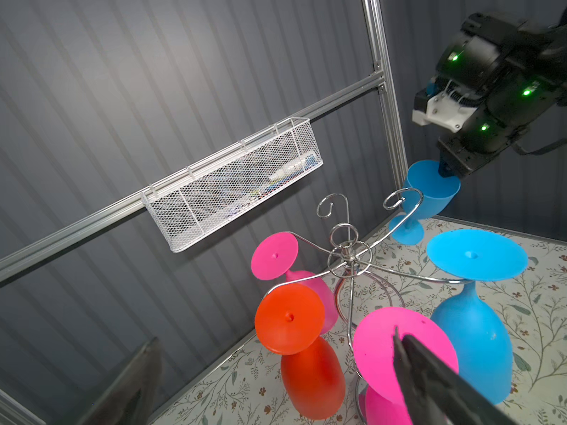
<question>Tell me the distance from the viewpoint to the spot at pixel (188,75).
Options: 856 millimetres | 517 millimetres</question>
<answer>517 millimetres</answer>
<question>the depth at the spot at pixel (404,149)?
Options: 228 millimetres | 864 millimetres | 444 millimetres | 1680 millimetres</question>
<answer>864 millimetres</answer>
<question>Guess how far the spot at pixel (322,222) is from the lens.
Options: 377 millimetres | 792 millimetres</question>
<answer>792 millimetres</answer>
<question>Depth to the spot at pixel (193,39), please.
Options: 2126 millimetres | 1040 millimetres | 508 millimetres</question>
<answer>508 millimetres</answer>
